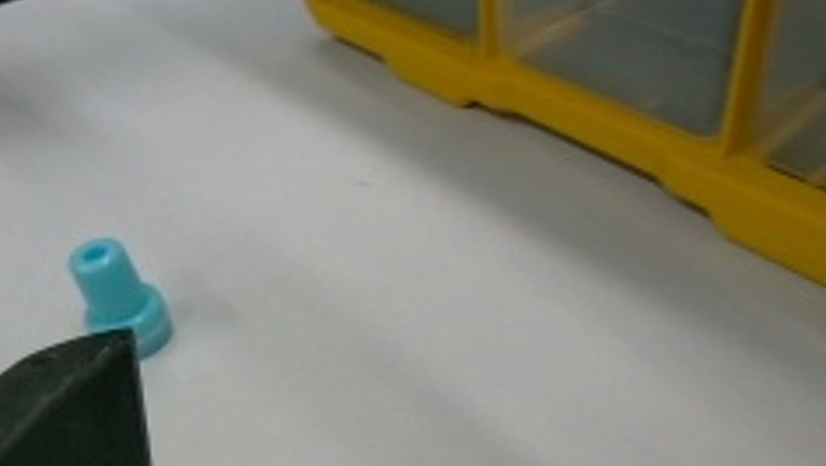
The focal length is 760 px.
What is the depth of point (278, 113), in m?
0.366
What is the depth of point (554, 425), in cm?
21.5
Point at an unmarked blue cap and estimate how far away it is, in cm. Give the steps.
Position in the image: (124, 303)
Endpoints: (91, 244), (146, 354)
Apparent span = √((146 - 91)² + (354 - 244)²) = 123 px
True span ≈ 3.9 cm
Distance = focal length × true span / apparent span = 760 × 3.9 / 123 = 24.1 cm
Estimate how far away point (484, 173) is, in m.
0.311
